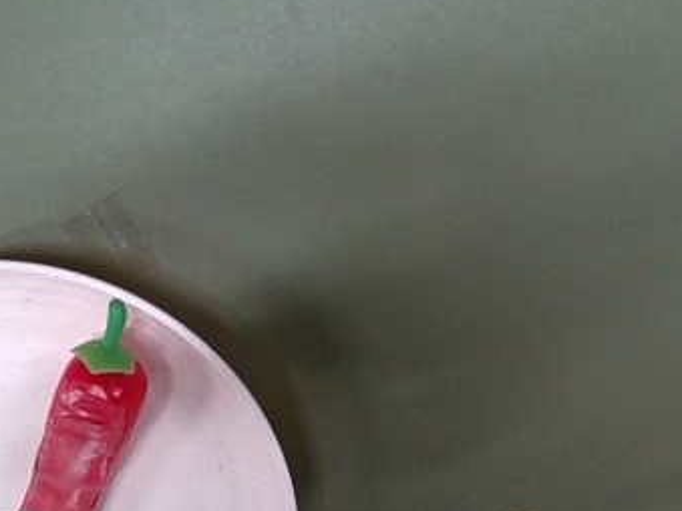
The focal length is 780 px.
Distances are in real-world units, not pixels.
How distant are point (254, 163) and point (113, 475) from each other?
0.125 m

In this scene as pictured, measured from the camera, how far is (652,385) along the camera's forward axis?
0.290 m

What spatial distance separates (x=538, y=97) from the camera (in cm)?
26.5

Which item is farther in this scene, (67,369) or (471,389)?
(471,389)

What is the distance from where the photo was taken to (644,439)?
0.295 m

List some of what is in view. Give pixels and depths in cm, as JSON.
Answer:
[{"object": "chili", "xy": [81, 443], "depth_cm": 26.6}]

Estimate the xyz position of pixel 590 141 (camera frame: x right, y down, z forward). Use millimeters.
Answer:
(86, -39, 269)

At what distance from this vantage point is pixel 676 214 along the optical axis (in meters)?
0.276

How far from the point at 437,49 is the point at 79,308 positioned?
0.490ft

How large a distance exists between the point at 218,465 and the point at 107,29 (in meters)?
0.156

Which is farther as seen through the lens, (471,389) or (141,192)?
(471,389)

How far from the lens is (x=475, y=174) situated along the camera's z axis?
0.270m

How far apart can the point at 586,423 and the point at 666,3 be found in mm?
151

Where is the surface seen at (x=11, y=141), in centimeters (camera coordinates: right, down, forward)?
(-11.3, -3.9, 26.3)

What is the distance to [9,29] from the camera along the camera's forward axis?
0.834 ft

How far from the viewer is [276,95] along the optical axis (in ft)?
0.860

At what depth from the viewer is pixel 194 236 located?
272mm

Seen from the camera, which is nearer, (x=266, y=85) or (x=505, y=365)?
(x=266, y=85)
